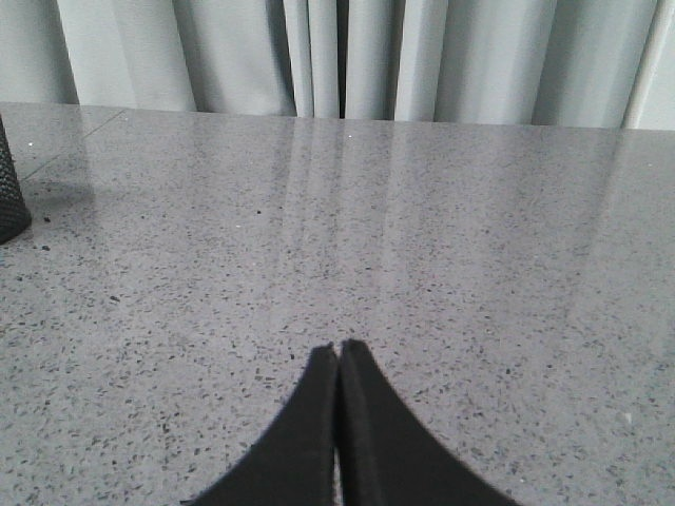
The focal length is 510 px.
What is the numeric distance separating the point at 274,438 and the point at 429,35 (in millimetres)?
555

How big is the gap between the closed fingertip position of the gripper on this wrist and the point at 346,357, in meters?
0.02

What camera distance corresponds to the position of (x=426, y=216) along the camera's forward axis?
0.36 meters

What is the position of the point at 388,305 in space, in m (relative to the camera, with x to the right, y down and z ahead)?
(0.024, 0.033, 0.266)

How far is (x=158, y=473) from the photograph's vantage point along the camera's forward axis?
176 mm

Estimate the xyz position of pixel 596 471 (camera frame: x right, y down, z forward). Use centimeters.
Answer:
(9.0, 8.1, 18.4)

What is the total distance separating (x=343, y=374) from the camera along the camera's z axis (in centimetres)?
9.6

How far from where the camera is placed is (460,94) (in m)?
0.60

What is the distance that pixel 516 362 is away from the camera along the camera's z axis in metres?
0.23

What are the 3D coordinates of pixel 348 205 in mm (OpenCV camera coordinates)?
(5, -27, 374)

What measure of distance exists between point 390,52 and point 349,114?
0.272 ft

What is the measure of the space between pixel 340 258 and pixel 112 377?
139 mm

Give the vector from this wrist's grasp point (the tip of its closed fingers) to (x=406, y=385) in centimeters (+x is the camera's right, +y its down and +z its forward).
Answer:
(2.7, 2.8, 9.9)

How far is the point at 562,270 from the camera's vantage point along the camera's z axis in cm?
30.3

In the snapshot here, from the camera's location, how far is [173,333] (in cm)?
24.0

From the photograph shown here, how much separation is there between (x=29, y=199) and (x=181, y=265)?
0.488ft

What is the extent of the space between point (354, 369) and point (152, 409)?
0.13 meters

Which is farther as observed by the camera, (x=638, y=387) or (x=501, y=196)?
(x=501, y=196)

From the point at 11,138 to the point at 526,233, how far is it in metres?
0.45

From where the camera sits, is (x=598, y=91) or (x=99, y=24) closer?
(x=99, y=24)

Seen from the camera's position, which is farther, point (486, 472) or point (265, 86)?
point (265, 86)

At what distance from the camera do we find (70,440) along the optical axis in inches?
7.34

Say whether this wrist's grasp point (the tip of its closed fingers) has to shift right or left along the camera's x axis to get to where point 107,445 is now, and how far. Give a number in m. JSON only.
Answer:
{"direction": "left", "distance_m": 0.084}

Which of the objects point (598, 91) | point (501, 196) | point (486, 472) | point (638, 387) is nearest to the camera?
point (486, 472)

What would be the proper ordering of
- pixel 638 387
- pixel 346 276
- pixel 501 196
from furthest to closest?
pixel 501 196 > pixel 346 276 > pixel 638 387

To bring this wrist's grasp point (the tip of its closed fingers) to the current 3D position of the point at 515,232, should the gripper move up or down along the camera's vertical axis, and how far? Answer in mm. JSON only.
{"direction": "up", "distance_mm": 38}

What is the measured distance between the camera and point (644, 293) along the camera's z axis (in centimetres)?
28.5
